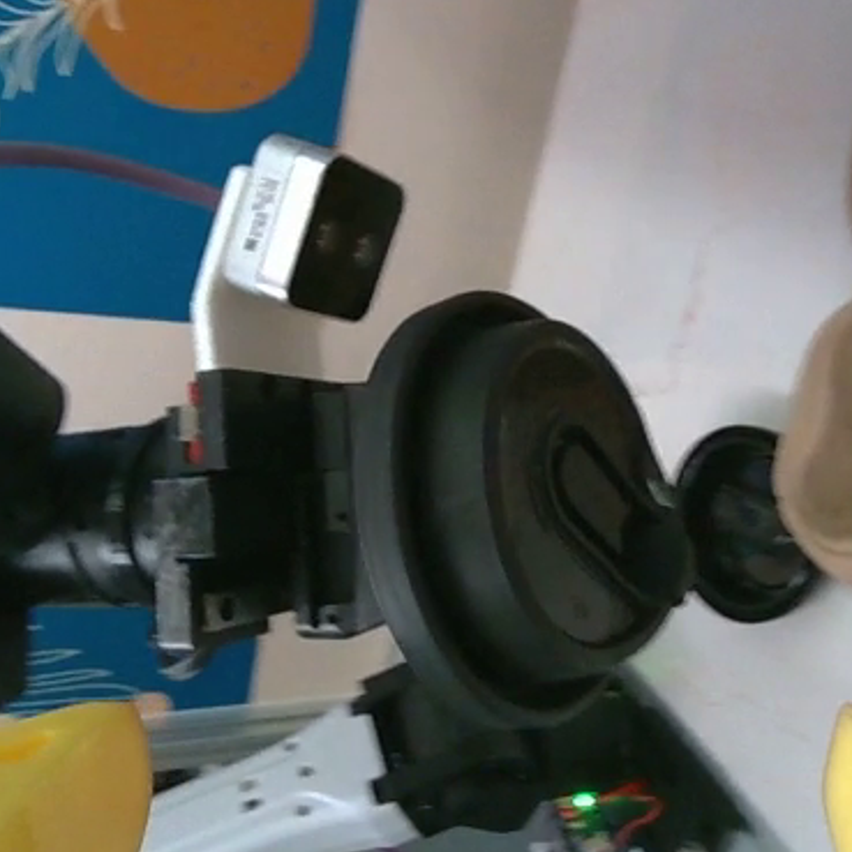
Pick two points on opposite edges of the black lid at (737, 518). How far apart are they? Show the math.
Real span ≈ 8.7 cm
Edge pixels: (711, 435), (770, 620)
Apparent span = √((770 − 711)² + (620 − 435)²) = 194 px
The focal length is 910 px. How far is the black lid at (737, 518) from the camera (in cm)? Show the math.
Distance from the camera = focal length × real span ÷ apparent span = 910 × 8.7 ÷ 194 = 40.8 cm
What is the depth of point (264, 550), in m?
0.223
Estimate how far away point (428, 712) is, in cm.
44.9
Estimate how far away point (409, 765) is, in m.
0.434
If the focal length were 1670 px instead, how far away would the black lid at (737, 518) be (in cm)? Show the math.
Distance from the camera = focal length × real span ÷ apparent span = 1670 × 8.7 ÷ 194 = 74.9 cm
